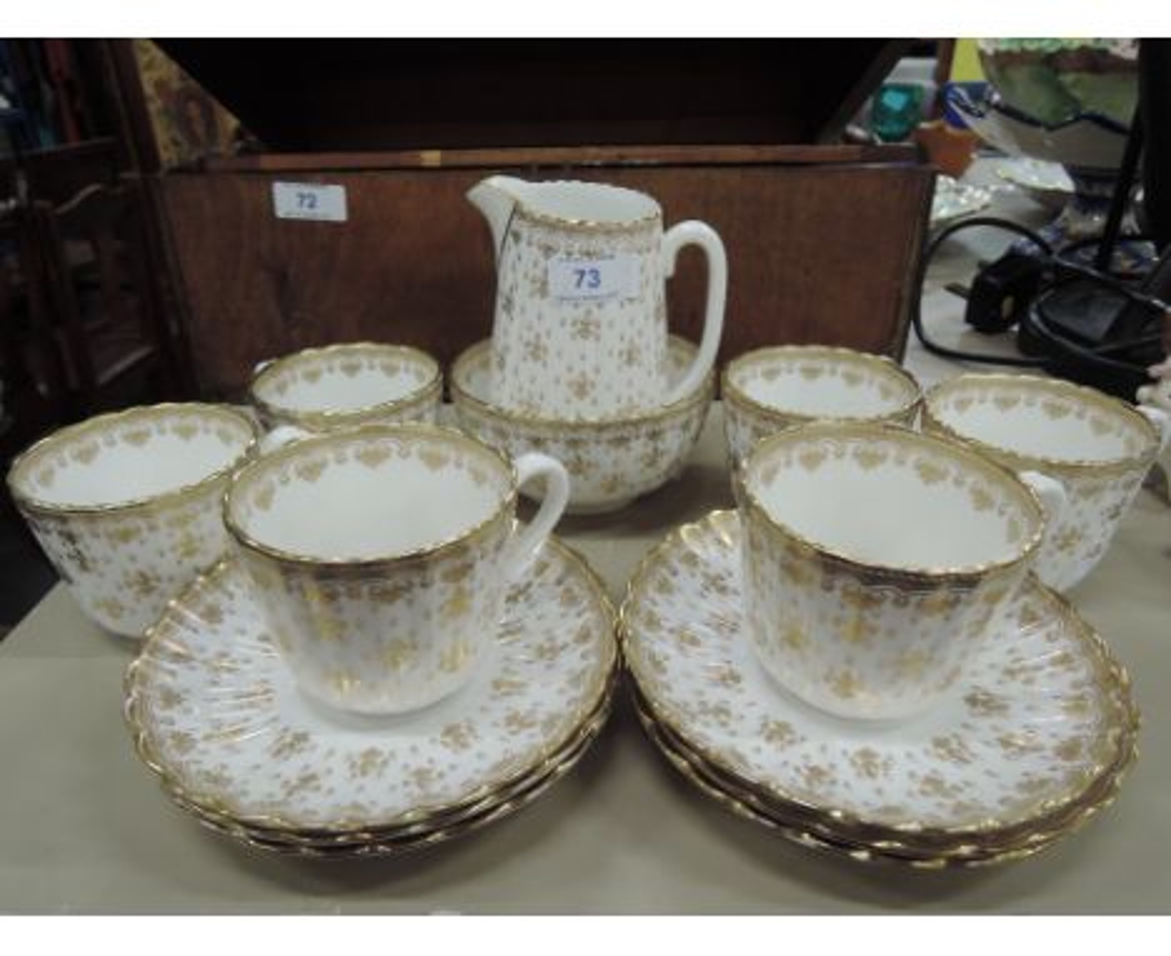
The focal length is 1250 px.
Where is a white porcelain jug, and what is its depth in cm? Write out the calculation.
Pixel: (589, 299)
Endpoints: (544, 183), (634, 414)
Apparent size = √((634 − 544)² + (414 − 183)²) = 248 px
Real size ≈ 9.3 cm
Distance = focal length × real size / apparent size = 1250 × 9.3 / 248 = 46.9 cm
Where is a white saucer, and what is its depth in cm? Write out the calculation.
Pixel: (864, 767)
Endpoints: (629, 651), (1124, 767)
Apparent size = √((1124 − 629)² + (767 − 651)²) = 508 px
Real size ≈ 14.9 cm
Distance = focal length × real size / apparent size = 1250 × 14.9 / 508 = 36.7 cm
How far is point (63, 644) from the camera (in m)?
0.440
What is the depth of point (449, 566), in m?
0.344
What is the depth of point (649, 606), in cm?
40.7
